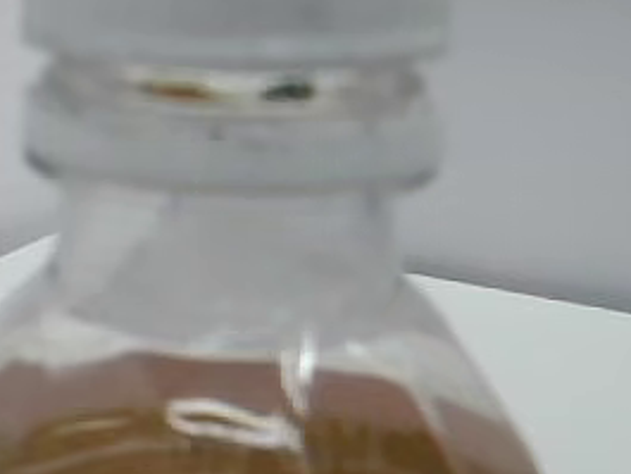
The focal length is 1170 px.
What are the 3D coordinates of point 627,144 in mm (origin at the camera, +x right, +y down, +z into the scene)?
(159, -47, 646)

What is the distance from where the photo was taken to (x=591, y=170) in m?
0.66

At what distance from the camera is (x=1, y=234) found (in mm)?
734

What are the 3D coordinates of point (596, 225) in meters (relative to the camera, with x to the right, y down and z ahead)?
(0.149, -0.005, 0.663)

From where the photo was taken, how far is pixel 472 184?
682mm

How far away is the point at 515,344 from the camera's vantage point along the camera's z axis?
1.961ft

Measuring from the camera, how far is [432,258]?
703 mm

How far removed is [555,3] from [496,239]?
0.429ft

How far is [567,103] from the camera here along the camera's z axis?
0.65m

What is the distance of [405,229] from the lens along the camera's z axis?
2.308 ft

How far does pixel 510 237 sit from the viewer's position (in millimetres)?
683

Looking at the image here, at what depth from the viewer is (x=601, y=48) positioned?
639 mm

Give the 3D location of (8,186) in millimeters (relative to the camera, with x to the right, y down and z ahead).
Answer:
(-195, -33, 732)

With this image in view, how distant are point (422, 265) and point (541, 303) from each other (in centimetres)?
7.9
